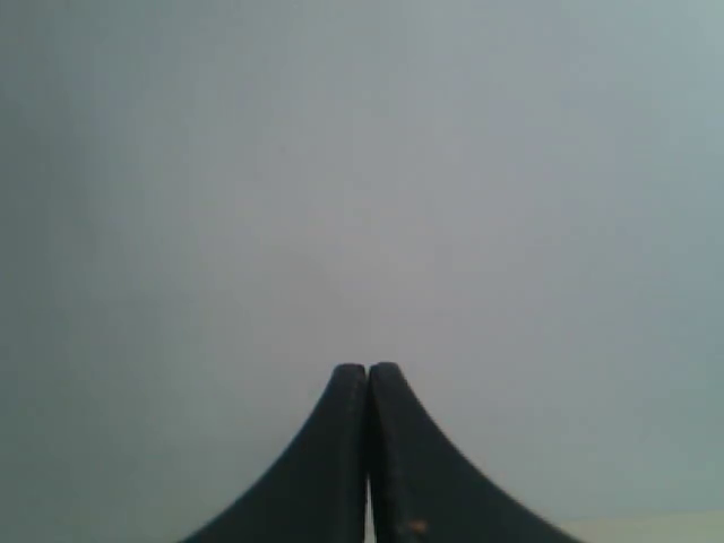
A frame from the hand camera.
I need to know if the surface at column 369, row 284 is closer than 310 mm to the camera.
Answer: Nope.
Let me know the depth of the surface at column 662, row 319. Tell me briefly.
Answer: About 645 mm from the camera.
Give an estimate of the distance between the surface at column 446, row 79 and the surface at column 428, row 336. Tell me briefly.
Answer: I get 300 mm.
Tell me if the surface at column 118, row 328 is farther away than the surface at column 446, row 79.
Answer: Yep.
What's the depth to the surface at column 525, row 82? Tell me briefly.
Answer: It's roughly 604 mm from the lens.
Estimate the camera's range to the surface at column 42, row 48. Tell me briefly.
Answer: It's roughly 640 mm from the lens.
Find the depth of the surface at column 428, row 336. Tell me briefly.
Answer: The surface at column 428, row 336 sits about 680 mm away.
